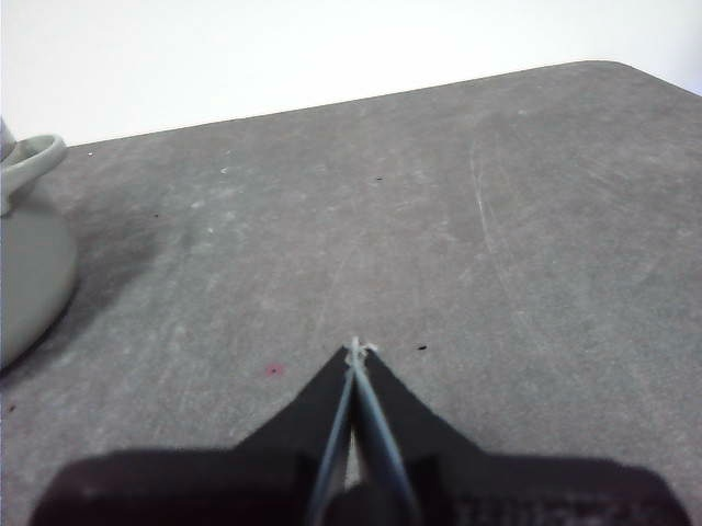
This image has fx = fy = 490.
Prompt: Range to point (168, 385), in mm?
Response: Point (168, 385) sits about 294 mm away.

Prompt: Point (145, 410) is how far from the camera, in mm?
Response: Approximately 279 mm.

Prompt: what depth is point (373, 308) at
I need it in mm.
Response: About 325 mm.

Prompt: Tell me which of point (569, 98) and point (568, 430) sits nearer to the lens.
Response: Point (568, 430) is closer.

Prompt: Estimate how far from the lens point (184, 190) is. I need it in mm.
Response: Around 531 mm.

